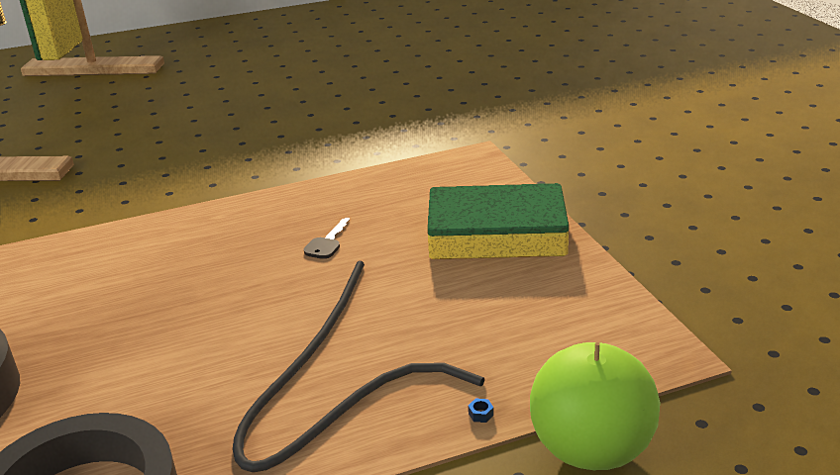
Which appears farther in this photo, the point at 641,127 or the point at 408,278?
the point at 641,127

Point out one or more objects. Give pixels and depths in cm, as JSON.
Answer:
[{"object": "nut", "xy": [480, 406], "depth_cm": 53.8}]

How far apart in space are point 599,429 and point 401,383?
0.146 m

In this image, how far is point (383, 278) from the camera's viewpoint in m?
0.663

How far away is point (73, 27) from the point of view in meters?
1.018

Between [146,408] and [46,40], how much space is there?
572 mm

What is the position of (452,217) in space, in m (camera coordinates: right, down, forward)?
(0.024, -0.015, 0.679)

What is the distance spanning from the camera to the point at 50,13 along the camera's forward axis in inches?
38.03

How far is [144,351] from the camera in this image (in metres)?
0.605

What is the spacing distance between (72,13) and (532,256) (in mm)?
633

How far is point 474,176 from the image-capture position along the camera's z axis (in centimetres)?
78.9

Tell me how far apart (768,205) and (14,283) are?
580 millimetres

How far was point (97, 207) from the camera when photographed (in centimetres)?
78.5

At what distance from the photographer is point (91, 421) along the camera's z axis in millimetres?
514

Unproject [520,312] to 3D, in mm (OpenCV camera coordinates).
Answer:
(68, 50, 619)

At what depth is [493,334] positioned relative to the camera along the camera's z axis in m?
0.599

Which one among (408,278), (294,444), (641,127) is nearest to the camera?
(294,444)

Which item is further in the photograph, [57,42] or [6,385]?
[57,42]
